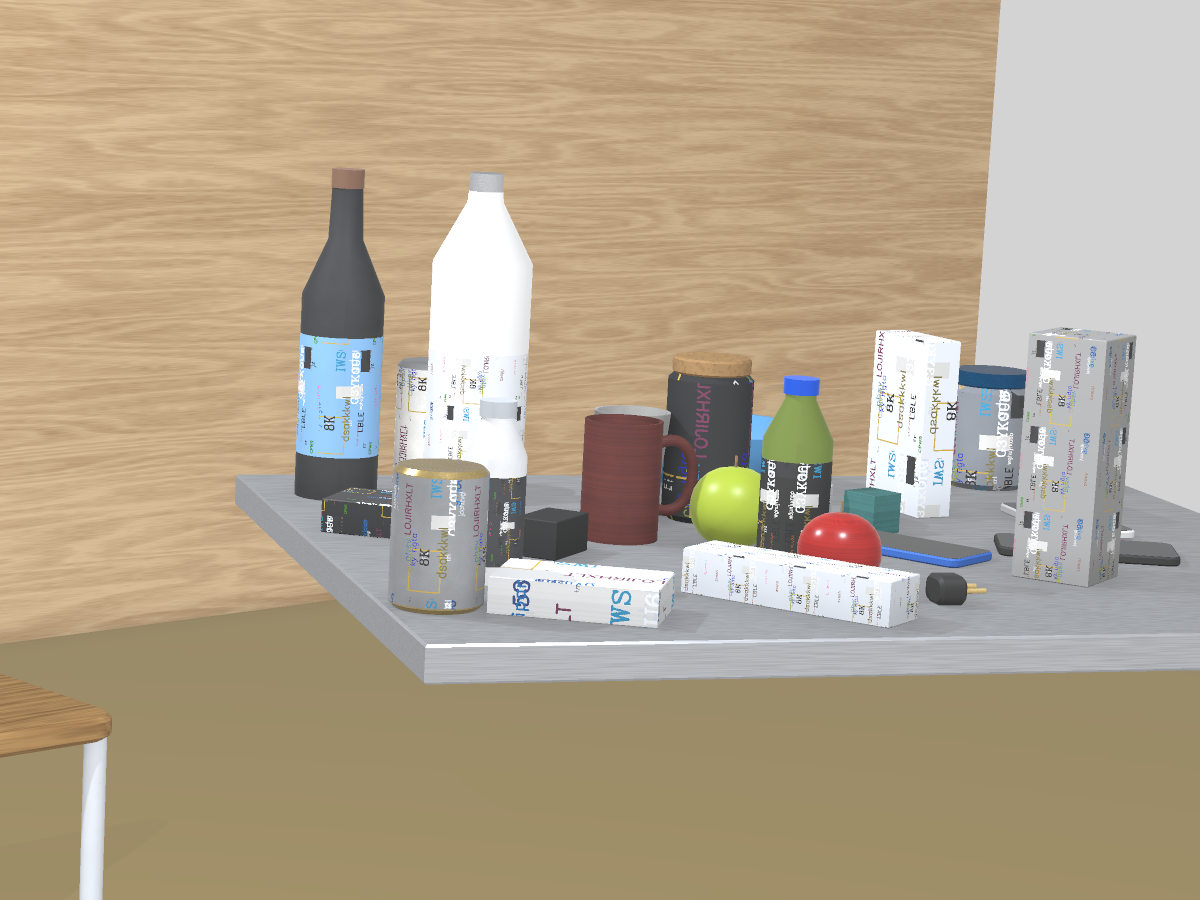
> Width of the bottle at (794, 467) please. Measure in cm.
6
> Planning a pinch grasp on the box at (1073, 456): how wide is it, in cm?
9
> The box at (1073, 456) — how long is it, in cm?
22
> distance from camera to the bottle at (794, 467), in cm?
254
> In this picture, how far from the camera is the box at (1073, 456), in cm?
259
> How long is the bottle at (794, 467), as best you can tell, in cm?
15
